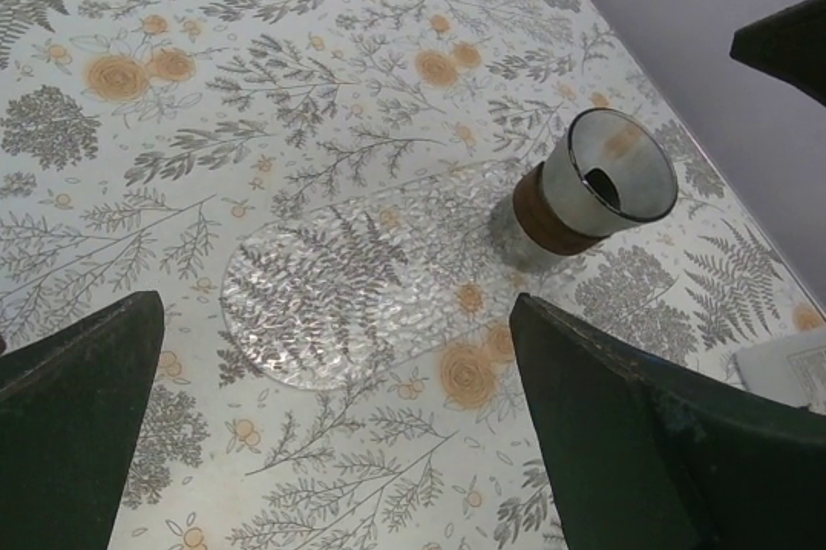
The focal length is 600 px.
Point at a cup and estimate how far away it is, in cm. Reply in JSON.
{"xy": [555, 212], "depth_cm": 38.8}
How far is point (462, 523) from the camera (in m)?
0.361
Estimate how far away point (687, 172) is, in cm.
57.2
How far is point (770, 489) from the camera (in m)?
0.061
